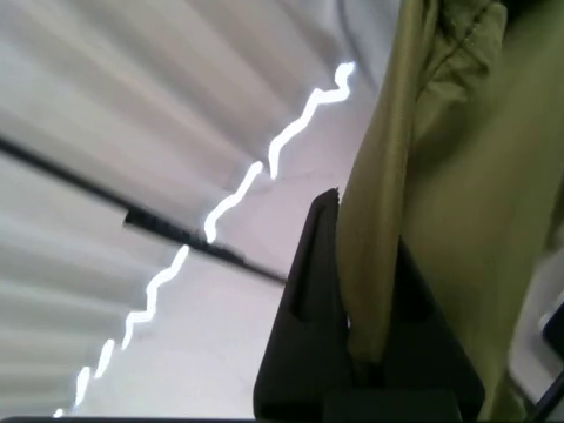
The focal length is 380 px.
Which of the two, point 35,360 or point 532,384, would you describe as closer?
point 532,384

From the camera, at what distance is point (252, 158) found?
5.072 ft

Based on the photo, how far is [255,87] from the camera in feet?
4.528

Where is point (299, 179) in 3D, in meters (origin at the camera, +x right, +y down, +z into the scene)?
(0.069, -0.123, 1.470)

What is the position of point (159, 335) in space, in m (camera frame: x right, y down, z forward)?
(-0.478, 0.488, 1.541)

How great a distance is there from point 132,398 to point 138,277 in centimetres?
45.5

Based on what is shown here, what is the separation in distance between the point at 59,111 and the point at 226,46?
20.53 inches

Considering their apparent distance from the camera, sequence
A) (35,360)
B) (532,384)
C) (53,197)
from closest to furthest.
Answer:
(532,384) → (53,197) → (35,360)

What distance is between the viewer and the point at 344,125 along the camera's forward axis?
4.730 ft

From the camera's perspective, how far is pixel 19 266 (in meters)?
1.278

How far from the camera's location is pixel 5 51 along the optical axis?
0.974 m

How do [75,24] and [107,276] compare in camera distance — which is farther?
[107,276]

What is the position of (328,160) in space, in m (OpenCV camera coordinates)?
(0.176, -0.190, 1.422)

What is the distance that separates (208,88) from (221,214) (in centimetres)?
52.9

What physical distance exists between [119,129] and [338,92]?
81.9 cm

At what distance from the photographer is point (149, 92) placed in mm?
1204

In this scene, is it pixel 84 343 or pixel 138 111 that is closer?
pixel 138 111

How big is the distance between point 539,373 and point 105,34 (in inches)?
49.83

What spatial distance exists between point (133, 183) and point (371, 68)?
0.992 m

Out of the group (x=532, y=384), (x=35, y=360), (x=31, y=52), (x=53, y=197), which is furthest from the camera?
(x=35, y=360)

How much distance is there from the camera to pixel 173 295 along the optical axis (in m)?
1.579

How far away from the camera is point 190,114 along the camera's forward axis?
1.315 meters

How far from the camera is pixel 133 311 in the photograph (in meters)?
1.605
